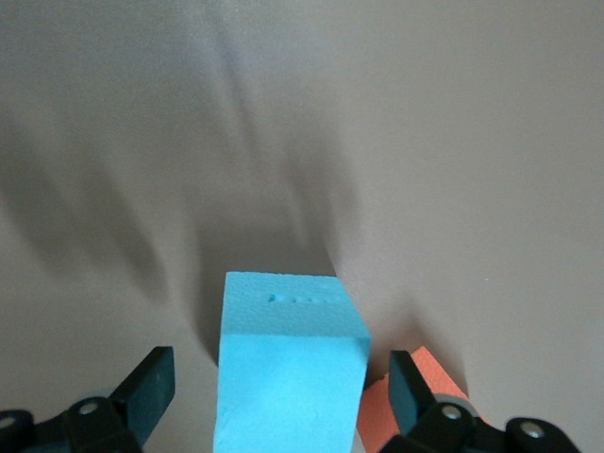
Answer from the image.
The loose orange block at [377, 415] vs the loose light blue block at [290, 363], closer to tool tip?
Answer:
That's the loose light blue block.
